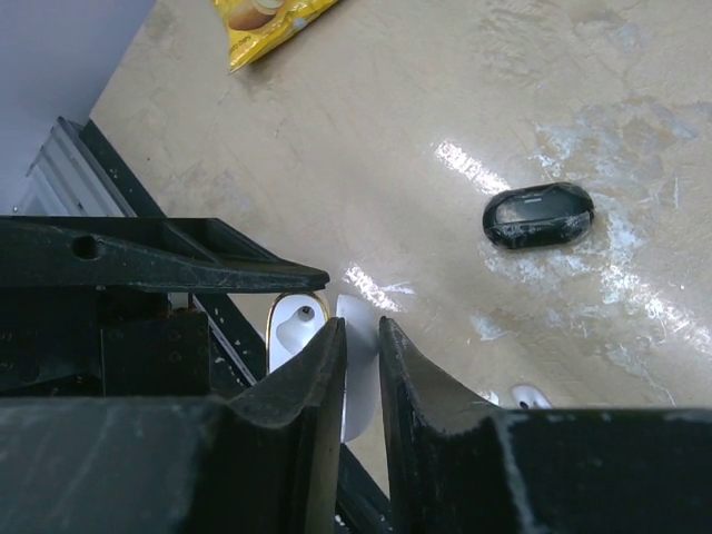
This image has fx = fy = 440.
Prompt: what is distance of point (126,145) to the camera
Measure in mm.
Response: approx. 514 mm

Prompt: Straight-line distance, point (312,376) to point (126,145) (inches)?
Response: approx. 20.9 in

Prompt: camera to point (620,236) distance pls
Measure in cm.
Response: approx. 27.0 cm

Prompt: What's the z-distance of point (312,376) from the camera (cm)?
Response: approx. 9.2 cm

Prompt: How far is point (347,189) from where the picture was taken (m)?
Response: approx. 0.365 m

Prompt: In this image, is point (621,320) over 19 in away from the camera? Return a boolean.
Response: false

